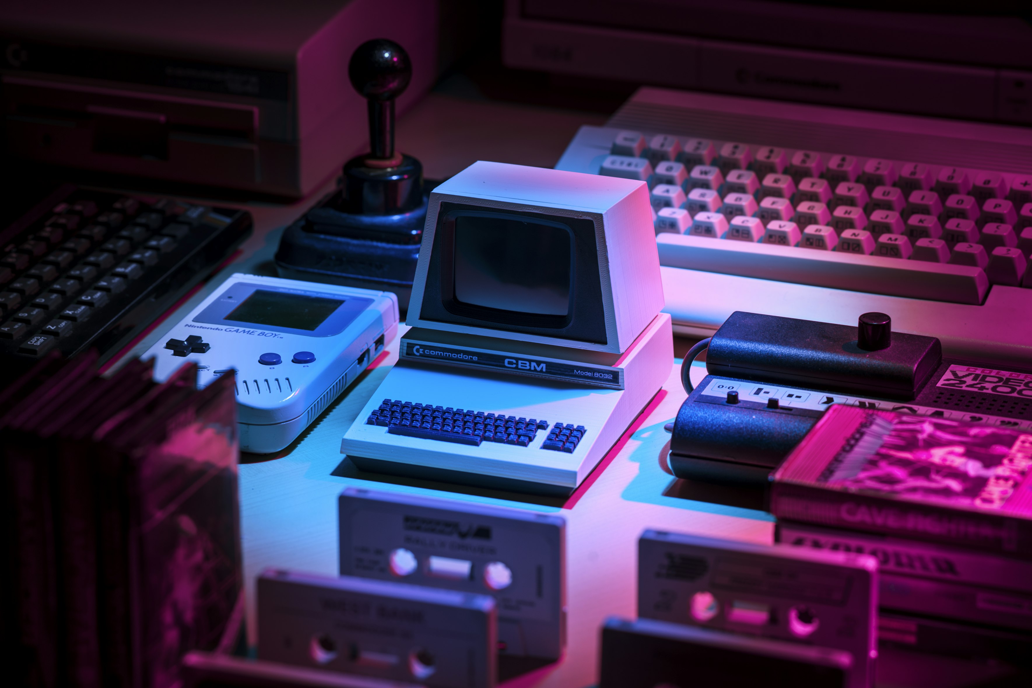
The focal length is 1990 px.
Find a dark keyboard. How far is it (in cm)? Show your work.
Location: (471, 426)
Endpoints: (370, 414), (582, 436)
Apparent size = √((582 - 370)² + (436 - 414)²) = 213 px
Actual size ≈ 10.3 cm
Depth = focal length · actual size / apparent size = 1990 · 10.3 / 213 = 96.2 cm
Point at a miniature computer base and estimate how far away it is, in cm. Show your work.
Location: (505, 422)
Endpoints: (340, 447), (666, 379)
Apparent size = √((666 - 340)² + (447 - 379)²) = 333 px
Actual size ≈ 16.1 cm
Depth = focal length · actual size / apparent size = 1990 · 16.1 / 333 = 96.2 cm
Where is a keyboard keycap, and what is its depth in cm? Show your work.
Location: (827, 268)
Endpoints: (659, 250), (988, 287)
Apparent size = √((988 - 659)² + (287 - 250)²) = 331 px
Actual size ≈ 18.0 cm
Depth = focal length · actual size / apparent size = 1990 · 18.0 / 331 = 108.2 cm
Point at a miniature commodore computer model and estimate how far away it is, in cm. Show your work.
Location: (523, 332)
Endpoints: (443, 477), (610, 177)
Apparent size = √((610 - 443)² + (477 - 177)²) = 343 px
Actual size ≈ 17.1 cm
Depth = focal length · actual size / apparent size = 1990 · 17.1 / 343 = 99.2 cm
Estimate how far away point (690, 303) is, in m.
1.08
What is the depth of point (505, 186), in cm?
99.4
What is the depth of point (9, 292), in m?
1.07
